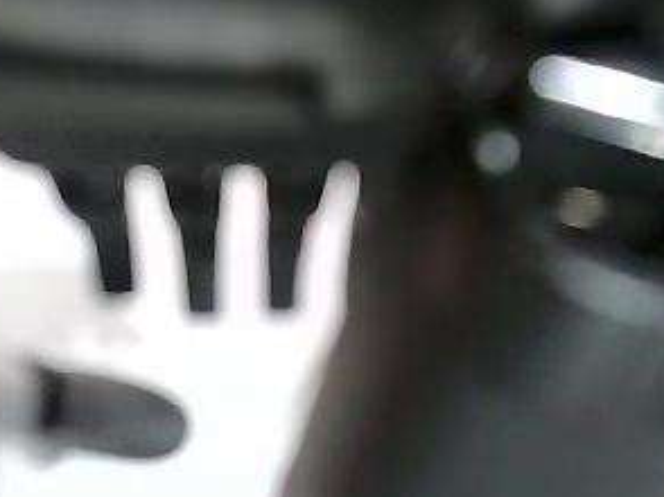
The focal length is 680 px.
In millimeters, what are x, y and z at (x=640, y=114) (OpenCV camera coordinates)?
(23, -10, 58)

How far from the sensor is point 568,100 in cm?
5.8

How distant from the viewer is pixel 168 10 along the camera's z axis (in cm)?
5.2

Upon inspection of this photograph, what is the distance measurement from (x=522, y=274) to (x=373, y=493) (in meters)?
0.029

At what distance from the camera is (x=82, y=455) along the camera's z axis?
45.0 cm

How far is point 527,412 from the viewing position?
0.188 ft

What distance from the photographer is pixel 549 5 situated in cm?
5.6

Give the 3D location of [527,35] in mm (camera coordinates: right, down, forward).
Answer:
(14, -15, 58)

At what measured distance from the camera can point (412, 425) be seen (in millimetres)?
63

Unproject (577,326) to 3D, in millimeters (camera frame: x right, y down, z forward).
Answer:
(18, 6, 53)

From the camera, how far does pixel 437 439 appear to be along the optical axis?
6.2cm

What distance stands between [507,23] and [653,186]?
1.6 centimetres

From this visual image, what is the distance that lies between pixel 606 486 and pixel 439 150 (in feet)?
0.106

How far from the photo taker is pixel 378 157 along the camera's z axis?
65 millimetres

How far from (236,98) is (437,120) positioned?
17 millimetres

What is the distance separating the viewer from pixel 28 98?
6.2 centimetres
